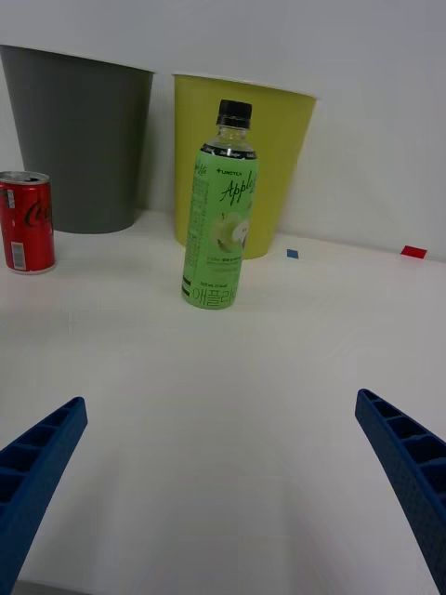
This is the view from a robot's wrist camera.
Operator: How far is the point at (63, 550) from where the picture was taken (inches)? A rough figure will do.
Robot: approx. 7 inches
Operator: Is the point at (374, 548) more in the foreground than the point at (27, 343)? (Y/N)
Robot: Y
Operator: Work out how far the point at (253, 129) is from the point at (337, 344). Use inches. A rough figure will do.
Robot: approx. 11 inches
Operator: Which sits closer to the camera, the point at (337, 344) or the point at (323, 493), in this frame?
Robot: the point at (323, 493)
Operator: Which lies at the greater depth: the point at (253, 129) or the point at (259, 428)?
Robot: the point at (253, 129)
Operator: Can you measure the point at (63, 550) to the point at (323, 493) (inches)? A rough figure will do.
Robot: approx. 6 inches
